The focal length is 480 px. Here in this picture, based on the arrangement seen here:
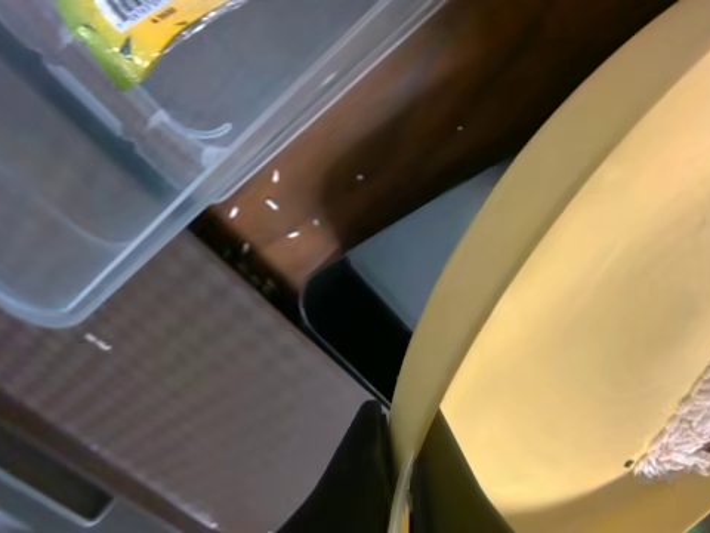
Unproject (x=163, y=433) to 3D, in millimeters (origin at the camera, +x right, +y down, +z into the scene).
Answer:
(-146, 127, 379)

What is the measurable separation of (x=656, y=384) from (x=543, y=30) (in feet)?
0.395

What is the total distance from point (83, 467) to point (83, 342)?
0.586 ft

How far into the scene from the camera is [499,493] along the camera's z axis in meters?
0.126

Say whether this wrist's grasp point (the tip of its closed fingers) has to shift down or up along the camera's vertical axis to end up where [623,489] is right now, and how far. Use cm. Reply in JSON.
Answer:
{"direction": "down", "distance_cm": 3.5}

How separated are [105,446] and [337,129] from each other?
0.359m

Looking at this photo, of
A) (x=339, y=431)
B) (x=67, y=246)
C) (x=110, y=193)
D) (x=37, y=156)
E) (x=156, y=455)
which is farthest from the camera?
(x=156, y=455)

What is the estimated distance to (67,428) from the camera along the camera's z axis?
1.361 ft

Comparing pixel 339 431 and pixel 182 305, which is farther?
pixel 339 431

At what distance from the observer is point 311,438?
33.4 cm

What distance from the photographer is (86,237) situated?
0.555 ft

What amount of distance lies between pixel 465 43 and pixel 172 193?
0.150 meters

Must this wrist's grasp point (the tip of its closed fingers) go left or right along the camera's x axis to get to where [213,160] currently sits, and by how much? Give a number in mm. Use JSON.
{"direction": "left", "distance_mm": 71}

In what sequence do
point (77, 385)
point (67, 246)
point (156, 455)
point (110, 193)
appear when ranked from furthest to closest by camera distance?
point (156, 455), point (77, 385), point (110, 193), point (67, 246)

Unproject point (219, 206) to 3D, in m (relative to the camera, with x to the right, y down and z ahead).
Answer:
(-0.066, -0.030, 0.242)

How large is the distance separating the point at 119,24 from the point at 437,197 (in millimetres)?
131

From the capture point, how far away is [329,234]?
23.4 centimetres

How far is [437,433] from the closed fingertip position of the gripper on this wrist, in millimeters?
21

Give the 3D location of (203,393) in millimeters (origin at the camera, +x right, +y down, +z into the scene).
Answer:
(-102, 86, 336)

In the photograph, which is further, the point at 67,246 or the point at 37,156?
the point at 37,156

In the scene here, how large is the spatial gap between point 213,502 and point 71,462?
134 millimetres

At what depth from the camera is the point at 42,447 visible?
0.441m

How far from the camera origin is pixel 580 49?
0.160 metres

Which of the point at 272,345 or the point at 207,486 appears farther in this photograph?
the point at 207,486

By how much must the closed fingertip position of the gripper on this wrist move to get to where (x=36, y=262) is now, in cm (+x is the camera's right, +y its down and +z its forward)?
(-10.6, -3.6, 6.1)

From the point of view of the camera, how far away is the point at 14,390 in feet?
1.308

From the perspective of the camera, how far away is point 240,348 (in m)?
0.298
